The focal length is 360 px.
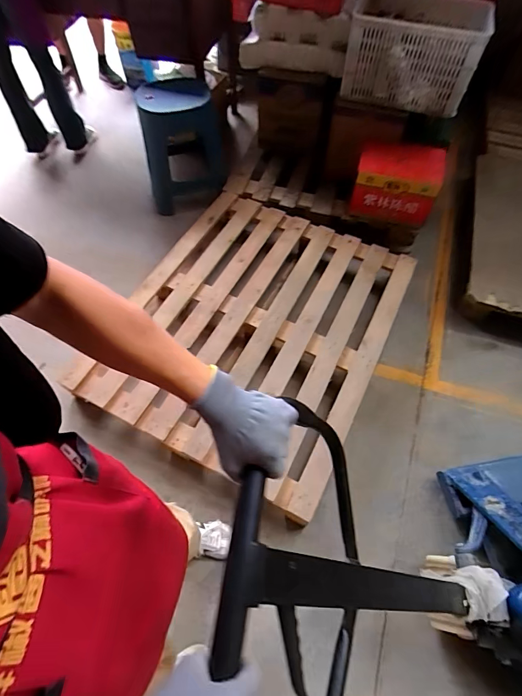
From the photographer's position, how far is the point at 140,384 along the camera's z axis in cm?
132.7

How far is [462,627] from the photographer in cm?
95.6

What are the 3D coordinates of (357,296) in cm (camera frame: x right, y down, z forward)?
(43.0, -22.8, 162.8)

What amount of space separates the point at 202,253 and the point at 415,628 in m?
1.57

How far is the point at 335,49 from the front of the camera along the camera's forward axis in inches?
63.93

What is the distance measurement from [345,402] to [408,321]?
554mm

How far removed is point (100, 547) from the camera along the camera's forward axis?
1.338 ft

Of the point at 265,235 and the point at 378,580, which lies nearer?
the point at 378,580

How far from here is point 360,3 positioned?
61.08 inches

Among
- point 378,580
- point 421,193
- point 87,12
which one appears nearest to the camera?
point 378,580

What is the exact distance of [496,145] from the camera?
2.14 meters

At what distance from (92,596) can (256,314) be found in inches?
46.56

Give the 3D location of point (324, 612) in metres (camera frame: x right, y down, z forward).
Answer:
(0.187, 0.783, 1.079)

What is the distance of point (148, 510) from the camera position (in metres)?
0.55

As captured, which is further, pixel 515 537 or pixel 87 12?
pixel 87 12

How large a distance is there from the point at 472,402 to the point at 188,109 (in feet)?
5.71

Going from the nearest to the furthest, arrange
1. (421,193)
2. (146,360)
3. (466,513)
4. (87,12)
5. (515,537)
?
(146,360) → (515,537) → (466,513) → (421,193) → (87,12)

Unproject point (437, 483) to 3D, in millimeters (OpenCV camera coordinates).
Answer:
(627, 484, 1302)

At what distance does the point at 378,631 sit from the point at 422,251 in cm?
165.4

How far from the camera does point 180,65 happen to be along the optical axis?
5.874 ft

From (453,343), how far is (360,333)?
19.98 inches

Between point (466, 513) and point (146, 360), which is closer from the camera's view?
point (146, 360)

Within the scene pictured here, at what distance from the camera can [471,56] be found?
4.670 ft
